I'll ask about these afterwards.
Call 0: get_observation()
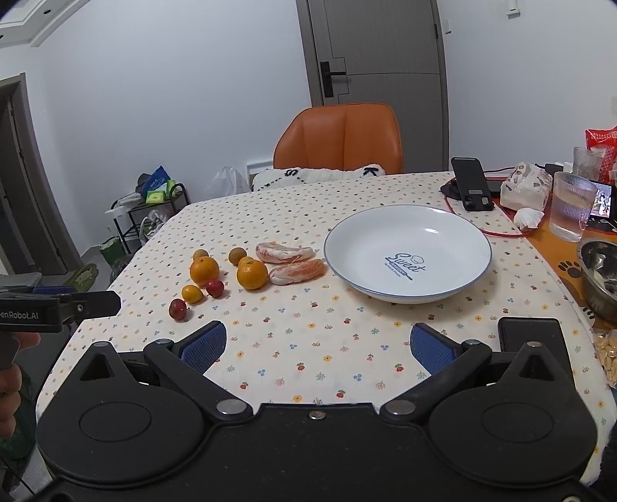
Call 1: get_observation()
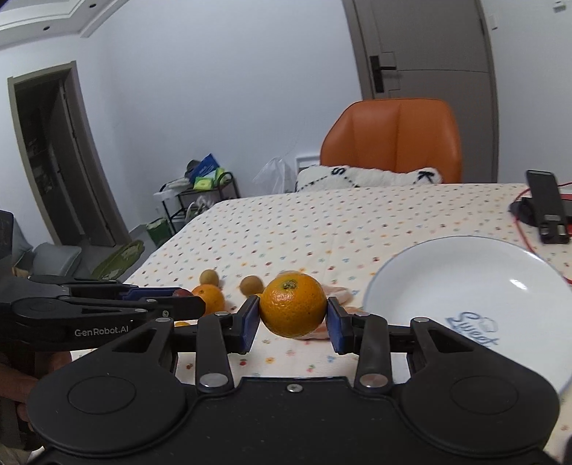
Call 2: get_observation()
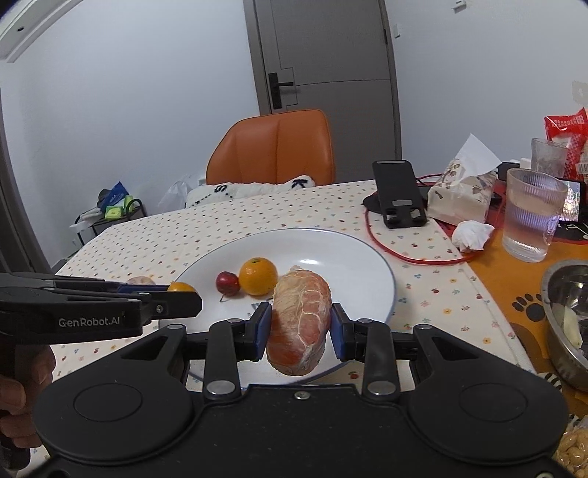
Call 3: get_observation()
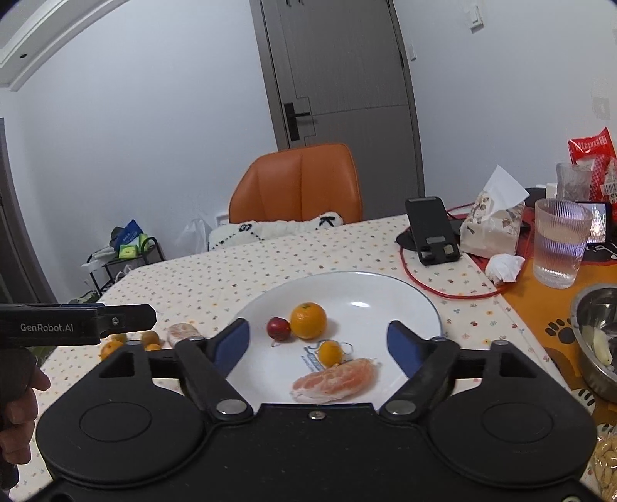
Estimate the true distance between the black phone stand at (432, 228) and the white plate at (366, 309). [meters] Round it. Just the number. 0.19
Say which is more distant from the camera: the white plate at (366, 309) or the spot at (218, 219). spot at (218, 219)
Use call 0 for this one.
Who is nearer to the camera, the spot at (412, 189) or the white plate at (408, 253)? white plate at (408, 253)
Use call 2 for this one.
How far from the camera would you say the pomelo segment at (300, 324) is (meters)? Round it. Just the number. 0.12
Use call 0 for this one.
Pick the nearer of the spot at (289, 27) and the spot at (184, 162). spot at (289, 27)
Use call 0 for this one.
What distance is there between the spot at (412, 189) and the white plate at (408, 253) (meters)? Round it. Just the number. 0.25
